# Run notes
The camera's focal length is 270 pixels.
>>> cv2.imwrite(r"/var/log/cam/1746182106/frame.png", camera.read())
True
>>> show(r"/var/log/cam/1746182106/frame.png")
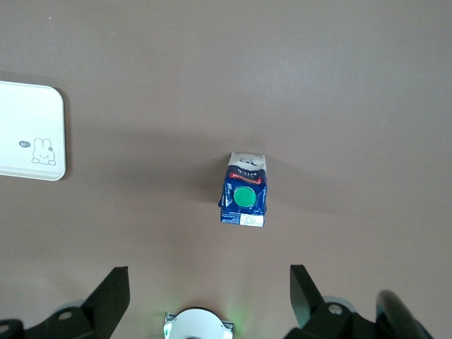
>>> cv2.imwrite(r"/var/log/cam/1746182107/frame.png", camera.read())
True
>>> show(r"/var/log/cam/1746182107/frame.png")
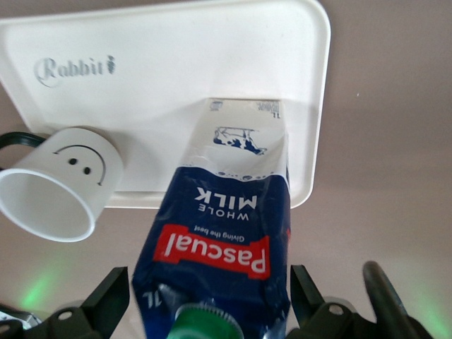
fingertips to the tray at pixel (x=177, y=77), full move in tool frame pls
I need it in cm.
left 3.5, up 13.5, forward 10.9
